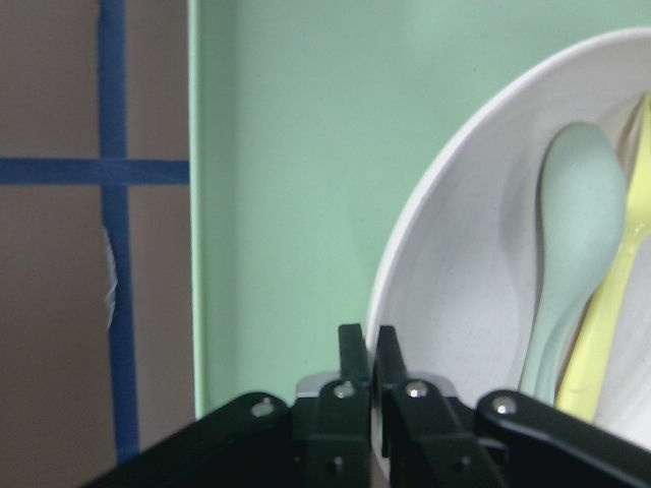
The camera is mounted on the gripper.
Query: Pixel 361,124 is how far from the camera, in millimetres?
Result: 211 mm
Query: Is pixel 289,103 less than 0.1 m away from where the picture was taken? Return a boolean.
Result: False
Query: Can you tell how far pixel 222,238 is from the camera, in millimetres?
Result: 203 mm
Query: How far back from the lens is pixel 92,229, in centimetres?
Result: 18.3 cm
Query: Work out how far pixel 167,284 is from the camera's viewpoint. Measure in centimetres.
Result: 19.8 cm
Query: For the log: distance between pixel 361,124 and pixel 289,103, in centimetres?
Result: 3.3 cm
